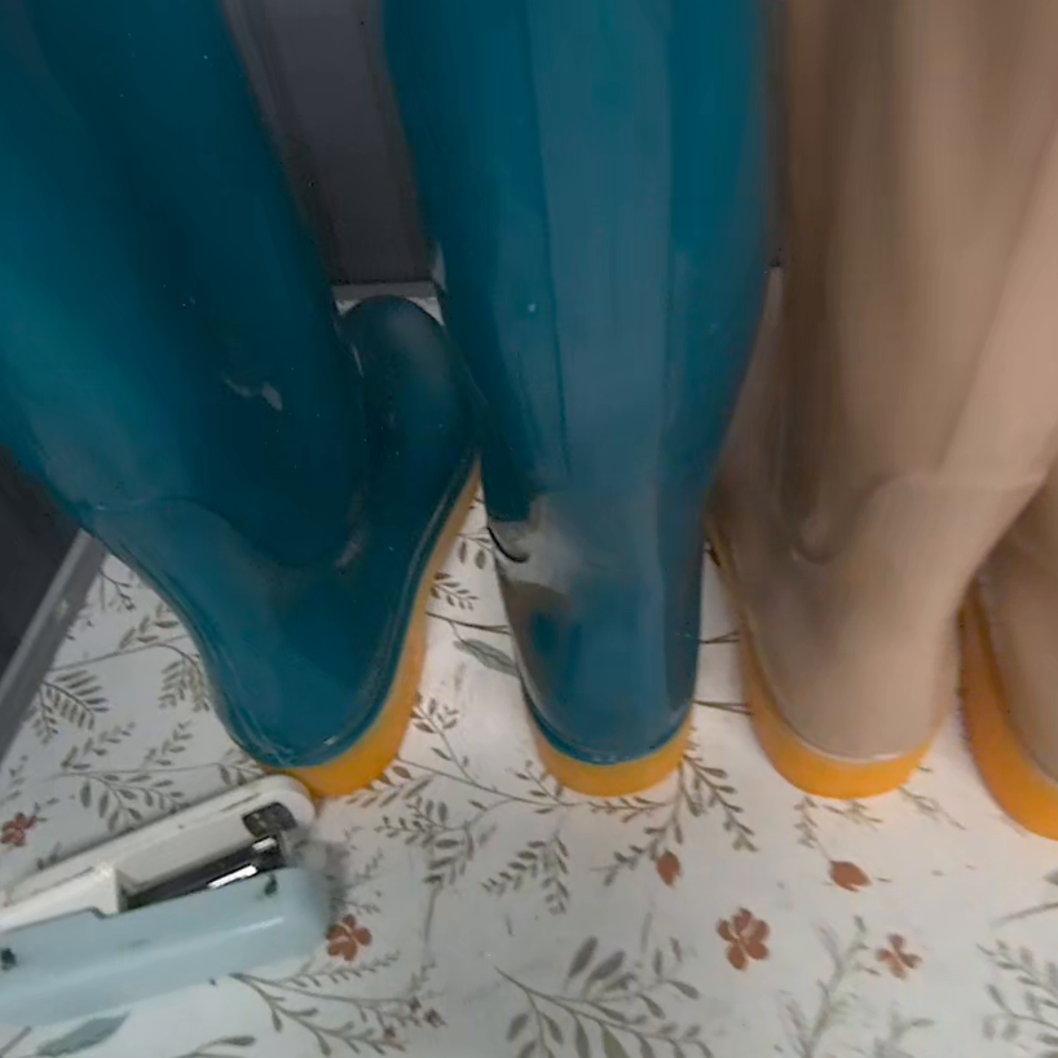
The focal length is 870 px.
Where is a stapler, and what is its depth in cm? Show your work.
Position in the image: (150, 908)
Edges: (127, 831), (174, 990)
Size in the image = sqrt((174 - 127)**2 + (990 - 831)**2) = 166 px
Actual size ~ 4.9 cm
Depth = focal length * actual size / size in the image = 870 * 4.9 / 166 = 25.7 cm
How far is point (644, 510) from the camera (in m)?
0.188
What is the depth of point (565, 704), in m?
0.262
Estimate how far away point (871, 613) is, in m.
0.219
